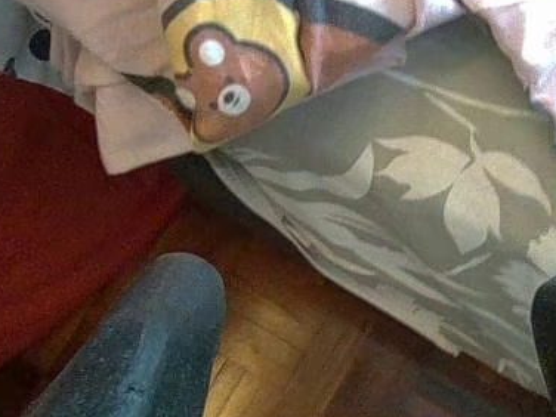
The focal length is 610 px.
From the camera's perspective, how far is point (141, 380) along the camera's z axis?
65 millimetres

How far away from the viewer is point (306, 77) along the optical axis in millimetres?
239

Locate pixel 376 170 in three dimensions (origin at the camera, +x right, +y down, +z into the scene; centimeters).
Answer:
(4.9, -1.9, 29.8)

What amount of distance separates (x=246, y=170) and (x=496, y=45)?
0.573ft

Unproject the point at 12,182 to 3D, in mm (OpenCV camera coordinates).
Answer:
(-217, -20, 515)

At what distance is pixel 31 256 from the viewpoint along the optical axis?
0.572 metres

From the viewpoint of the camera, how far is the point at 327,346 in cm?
65.4

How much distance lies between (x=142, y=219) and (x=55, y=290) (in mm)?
115

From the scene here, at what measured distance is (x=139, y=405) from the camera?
6.3cm

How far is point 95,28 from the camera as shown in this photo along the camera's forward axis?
0.265 m

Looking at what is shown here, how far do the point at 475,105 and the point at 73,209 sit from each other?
1.376 ft

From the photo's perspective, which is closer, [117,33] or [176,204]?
[117,33]

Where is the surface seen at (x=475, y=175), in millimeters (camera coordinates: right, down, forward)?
(93, -16, 279)

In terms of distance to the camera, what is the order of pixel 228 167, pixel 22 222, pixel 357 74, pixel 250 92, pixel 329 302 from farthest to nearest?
pixel 329 302 → pixel 22 222 → pixel 228 167 → pixel 357 74 → pixel 250 92

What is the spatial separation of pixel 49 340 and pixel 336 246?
17.07 inches

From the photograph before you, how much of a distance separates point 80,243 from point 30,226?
70 mm

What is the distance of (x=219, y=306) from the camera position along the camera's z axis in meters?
0.099

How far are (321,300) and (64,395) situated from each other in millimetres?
613

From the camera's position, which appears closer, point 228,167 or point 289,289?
point 228,167

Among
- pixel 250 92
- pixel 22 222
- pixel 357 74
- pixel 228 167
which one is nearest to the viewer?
pixel 250 92

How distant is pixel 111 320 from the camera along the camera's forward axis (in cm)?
7.8

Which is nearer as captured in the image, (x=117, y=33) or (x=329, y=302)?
(x=117, y=33)

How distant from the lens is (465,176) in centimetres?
28.1
